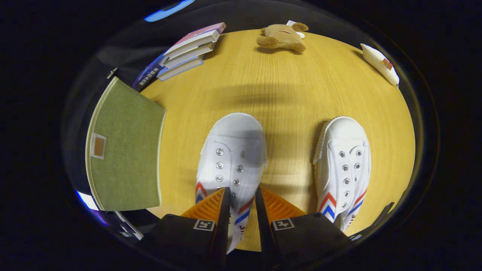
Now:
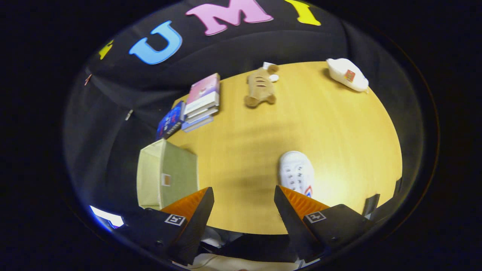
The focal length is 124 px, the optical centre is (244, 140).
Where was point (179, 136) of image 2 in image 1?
[153, 86]
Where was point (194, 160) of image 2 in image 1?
[158, 116]
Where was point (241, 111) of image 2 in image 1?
[249, 54]
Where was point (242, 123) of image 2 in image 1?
[247, 67]
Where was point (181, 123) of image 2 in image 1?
[159, 69]
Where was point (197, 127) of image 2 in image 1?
[179, 72]
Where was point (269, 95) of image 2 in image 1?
[296, 42]
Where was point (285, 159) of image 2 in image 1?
[338, 128]
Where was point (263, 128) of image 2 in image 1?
[282, 76]
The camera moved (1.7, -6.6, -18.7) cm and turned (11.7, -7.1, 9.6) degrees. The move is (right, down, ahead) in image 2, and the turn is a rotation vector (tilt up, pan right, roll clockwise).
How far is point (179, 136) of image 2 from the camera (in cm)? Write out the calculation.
Same point in image 1: (153, 86)
Lens distortion: too large to triangulate
Depth ≈ 59.1 cm
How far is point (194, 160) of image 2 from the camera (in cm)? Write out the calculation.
Same point in image 1: (158, 116)
Lens distortion: too large to triangulate
Depth ≈ 45.0 cm
